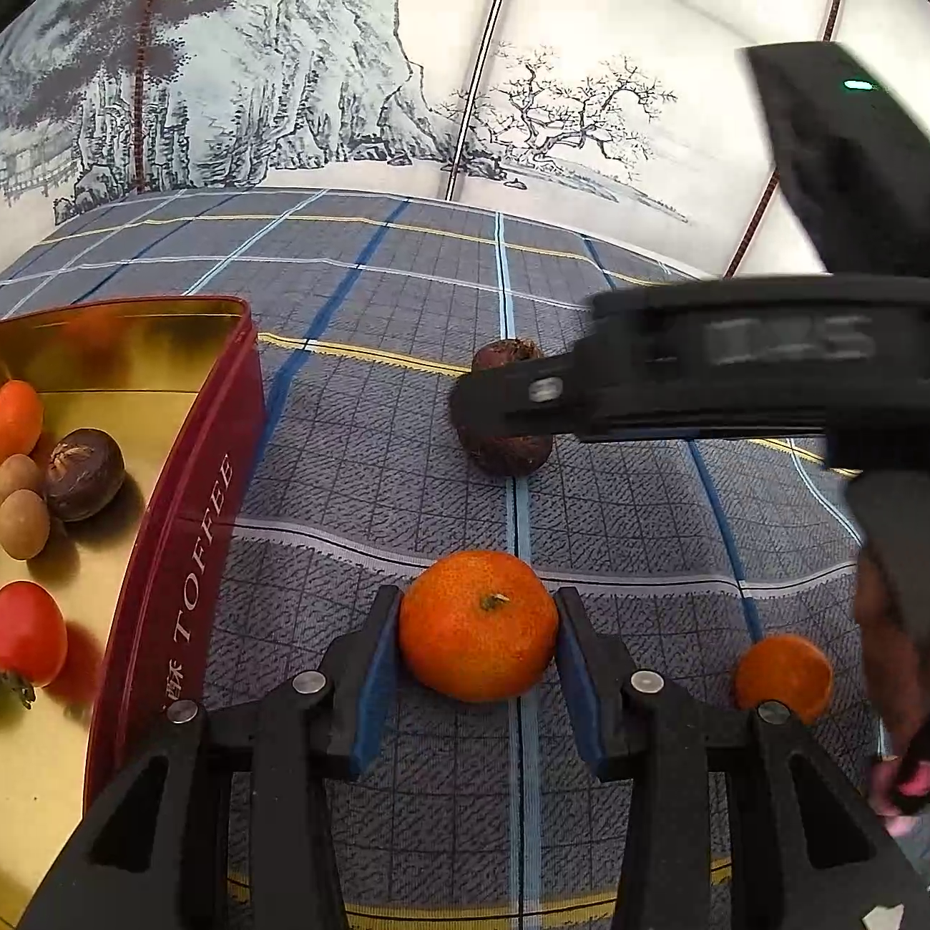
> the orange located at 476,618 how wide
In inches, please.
Around 1.5 inches, I'd say.
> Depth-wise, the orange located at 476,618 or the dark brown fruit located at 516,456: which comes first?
The orange is nearer the lens.
